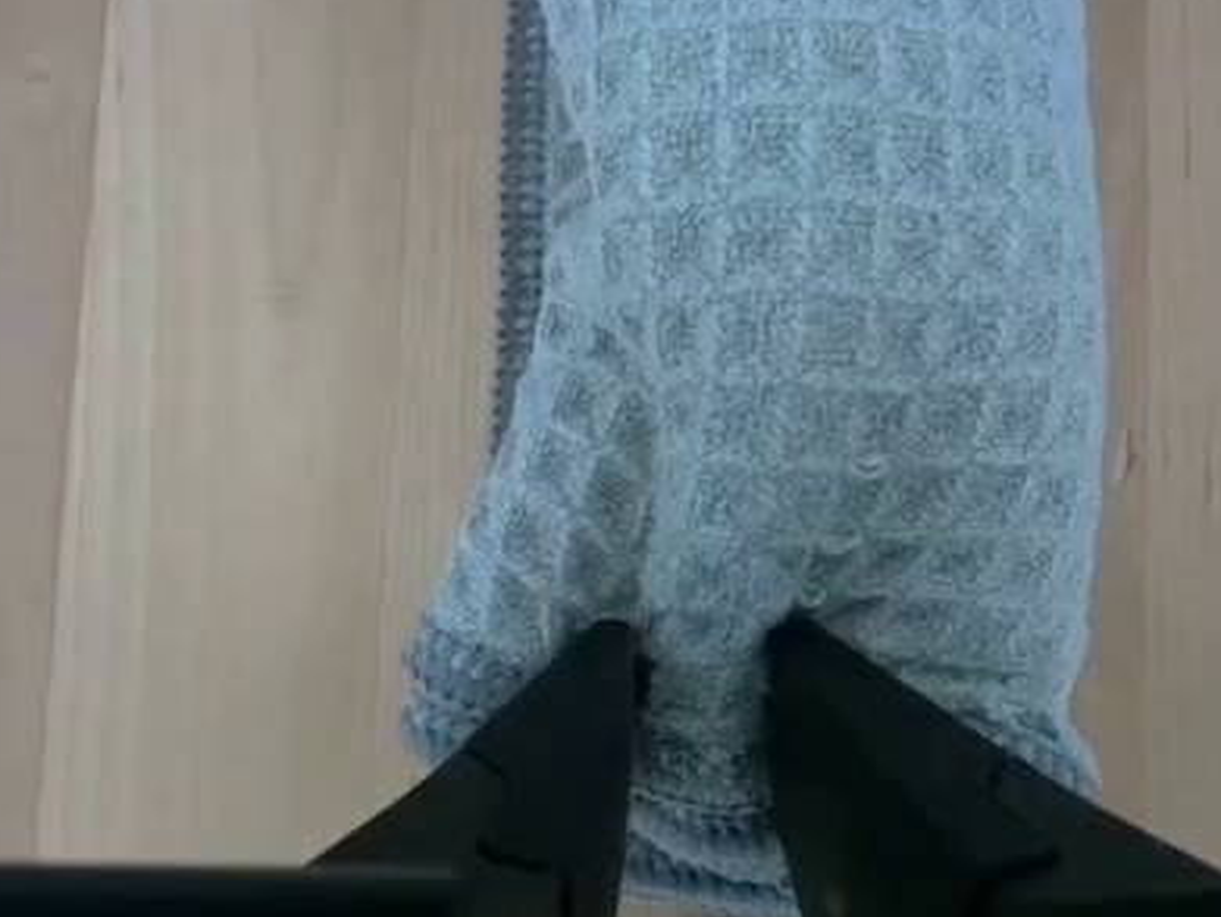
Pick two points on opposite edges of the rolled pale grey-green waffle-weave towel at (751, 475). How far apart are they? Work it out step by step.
Real size ≈ 6.0 cm
Opposite edges: (491, 468), (1098, 486)
Size in pixels = √((1098 − 491)² + (486 − 468)²) = 607 px
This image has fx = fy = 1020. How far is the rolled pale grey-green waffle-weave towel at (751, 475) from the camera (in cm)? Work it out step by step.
Depth = focal length × real size / size in pixels = 1020 × 6.0 / 607 = 10.1 cm
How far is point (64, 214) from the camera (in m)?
0.140
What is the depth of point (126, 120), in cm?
14.0
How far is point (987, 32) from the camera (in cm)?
9.6
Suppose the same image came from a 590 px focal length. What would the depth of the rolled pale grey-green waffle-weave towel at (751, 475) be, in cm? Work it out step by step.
Depth = focal length × real size / size in pixels = 590 × 6.0 / 607 = 5.8 cm
